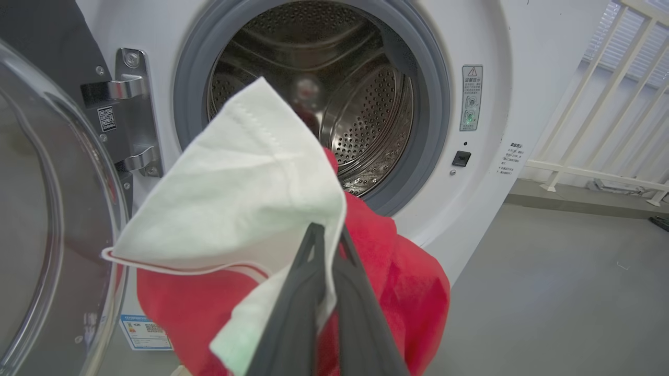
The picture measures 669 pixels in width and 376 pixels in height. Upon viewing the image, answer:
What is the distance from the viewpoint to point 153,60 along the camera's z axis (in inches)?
9.74

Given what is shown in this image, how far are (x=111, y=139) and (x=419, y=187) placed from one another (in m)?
0.359

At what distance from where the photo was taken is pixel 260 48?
0.532 metres

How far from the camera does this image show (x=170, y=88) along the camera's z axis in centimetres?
26.2

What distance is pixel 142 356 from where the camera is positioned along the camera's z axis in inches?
17.57

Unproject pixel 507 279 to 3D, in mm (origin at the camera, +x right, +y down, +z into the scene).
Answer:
(569, 317, 820)

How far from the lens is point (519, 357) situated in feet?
1.895

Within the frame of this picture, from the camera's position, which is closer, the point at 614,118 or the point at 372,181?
the point at 372,181

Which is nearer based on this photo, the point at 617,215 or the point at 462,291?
the point at 462,291

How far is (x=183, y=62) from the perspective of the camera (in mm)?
251

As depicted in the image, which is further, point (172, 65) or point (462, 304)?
point (462, 304)

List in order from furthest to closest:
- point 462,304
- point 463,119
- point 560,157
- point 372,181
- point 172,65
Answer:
point 560,157 → point 462,304 → point 372,181 → point 463,119 → point 172,65

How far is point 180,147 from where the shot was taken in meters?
0.293

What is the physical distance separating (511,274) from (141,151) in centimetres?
104.2

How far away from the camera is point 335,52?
0.546 m

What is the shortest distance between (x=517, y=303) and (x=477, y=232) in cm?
53.4

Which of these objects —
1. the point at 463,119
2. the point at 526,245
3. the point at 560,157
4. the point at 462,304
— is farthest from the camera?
the point at 560,157

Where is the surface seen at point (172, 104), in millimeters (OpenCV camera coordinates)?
(-168, -81, 270)

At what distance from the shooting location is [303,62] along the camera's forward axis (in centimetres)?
55.3

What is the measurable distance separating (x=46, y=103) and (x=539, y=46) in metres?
0.440

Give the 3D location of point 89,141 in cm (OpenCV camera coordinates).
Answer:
(-19.3, -3.2, 20.0)

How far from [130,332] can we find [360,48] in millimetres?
685

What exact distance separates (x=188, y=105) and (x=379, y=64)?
446 millimetres
